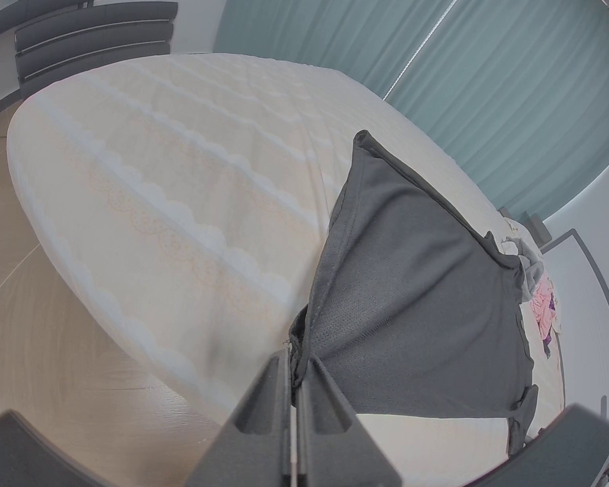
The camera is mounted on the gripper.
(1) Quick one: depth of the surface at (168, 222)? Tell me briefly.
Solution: That's 12.1 cm.
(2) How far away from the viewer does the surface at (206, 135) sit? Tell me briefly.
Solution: 18.1 cm.
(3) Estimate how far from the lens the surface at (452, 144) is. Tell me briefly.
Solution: The surface at (452, 144) sits about 123.7 cm away.
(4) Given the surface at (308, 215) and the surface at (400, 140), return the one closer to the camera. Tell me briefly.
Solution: The surface at (308, 215) is closer to the camera.
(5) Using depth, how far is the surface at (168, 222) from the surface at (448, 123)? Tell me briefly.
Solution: It's about 175.9 cm.
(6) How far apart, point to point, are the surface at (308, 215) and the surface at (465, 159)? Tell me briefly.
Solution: Roughly 173.7 cm.
